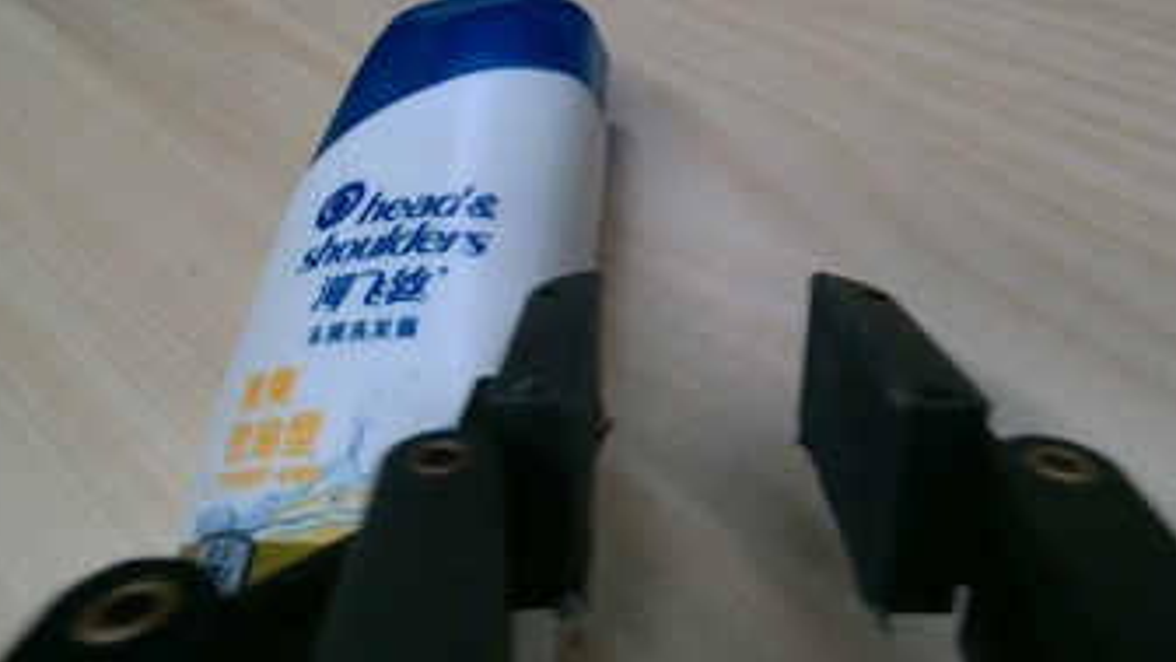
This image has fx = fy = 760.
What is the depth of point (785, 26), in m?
0.168
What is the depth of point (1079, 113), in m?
0.147
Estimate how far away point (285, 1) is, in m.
0.198
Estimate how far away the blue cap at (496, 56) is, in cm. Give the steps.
Physical size ≈ 4.6 cm
Opposite edges: (353, 80), (598, 39)
Size in pixels = √((598 − 353)² + (80 − 39)²) = 248 px
Depth = focal length × physical size / size in pixels = 760 × 4.6 / 248 = 14.1 cm
